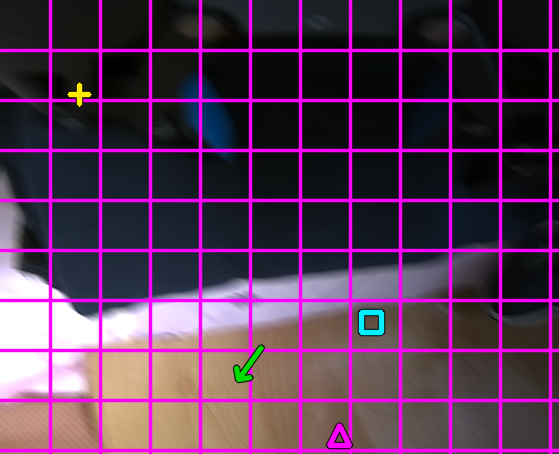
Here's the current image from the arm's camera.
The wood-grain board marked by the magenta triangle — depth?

15.3 inches.

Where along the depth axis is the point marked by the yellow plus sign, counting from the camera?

2.9 inches.

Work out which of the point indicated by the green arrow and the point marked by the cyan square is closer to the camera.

The point indicated by the green arrow.

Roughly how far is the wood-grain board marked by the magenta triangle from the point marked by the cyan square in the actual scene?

5.6 inches.

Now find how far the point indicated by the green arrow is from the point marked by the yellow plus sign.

13.8 inches.

